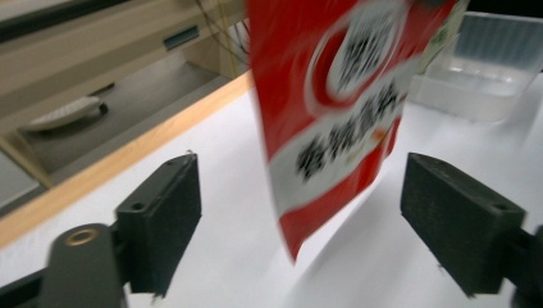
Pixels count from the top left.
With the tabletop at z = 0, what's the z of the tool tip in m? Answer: 0.181 m
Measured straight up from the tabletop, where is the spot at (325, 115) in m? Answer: 0.165 m
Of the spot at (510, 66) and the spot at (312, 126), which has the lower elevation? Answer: the spot at (510, 66)
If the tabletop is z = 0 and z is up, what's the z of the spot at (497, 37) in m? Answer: 0.058 m
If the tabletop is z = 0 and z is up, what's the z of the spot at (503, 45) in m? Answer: 0.047 m
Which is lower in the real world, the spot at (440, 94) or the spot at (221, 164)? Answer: the spot at (221, 164)
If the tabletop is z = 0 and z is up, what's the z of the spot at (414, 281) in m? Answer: 0.000 m
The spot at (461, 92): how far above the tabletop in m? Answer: 0.039 m
